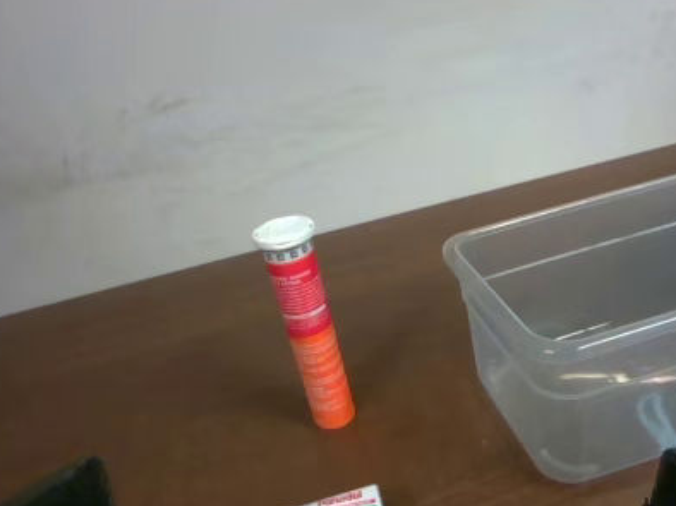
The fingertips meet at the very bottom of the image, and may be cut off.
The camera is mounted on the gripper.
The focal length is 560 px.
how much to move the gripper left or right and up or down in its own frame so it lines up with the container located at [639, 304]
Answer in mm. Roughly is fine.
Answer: right by 177, down by 111
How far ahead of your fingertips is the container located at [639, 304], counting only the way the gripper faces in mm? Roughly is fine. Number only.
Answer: 275
